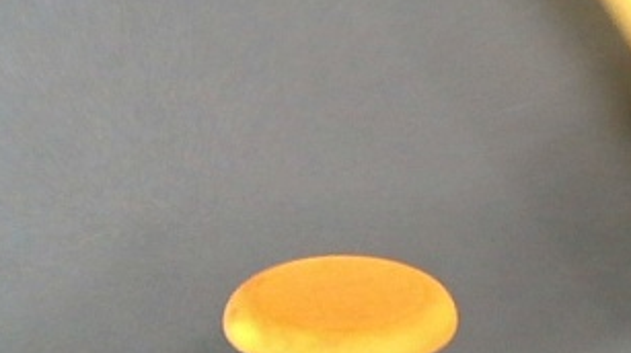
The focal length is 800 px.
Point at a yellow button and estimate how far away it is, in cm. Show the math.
Position in the image: (340, 323)
Edge pixels: (225, 324), (455, 324)
Apparent span = 455 − 225 = 230 px
Physical span ≈ 3.8 cm
Depth = focal length × physical span / apparent span = 800 × 3.8 / 230 = 13.2 cm
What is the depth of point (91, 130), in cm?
25.2
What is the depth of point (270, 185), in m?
0.258
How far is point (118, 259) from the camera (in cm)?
26.5
